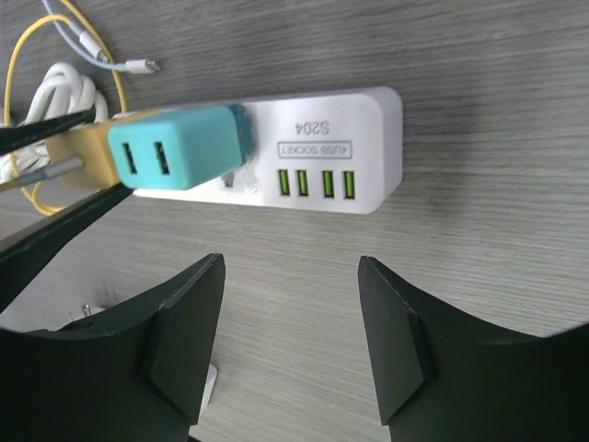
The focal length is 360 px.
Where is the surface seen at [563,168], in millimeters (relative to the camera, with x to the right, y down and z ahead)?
(104, -20, 138)

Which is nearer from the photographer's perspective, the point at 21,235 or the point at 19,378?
the point at 19,378

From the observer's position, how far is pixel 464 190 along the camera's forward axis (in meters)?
0.158

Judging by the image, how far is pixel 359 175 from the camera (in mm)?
146

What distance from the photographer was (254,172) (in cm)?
16.8

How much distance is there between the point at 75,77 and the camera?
0.735 ft

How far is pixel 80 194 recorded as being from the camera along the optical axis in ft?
0.984

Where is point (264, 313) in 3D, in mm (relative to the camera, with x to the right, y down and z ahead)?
(-21, 64, 247)

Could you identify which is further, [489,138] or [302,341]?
[302,341]

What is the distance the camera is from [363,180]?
14.7 cm

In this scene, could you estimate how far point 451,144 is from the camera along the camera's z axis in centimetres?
15.4

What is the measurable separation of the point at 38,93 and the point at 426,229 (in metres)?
0.267

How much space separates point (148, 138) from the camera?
130 mm

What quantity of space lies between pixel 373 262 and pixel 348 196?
0.112 ft

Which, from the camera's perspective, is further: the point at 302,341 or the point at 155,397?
the point at 302,341

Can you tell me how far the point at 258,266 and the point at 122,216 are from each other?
12.8cm

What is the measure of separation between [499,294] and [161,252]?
0.227 meters
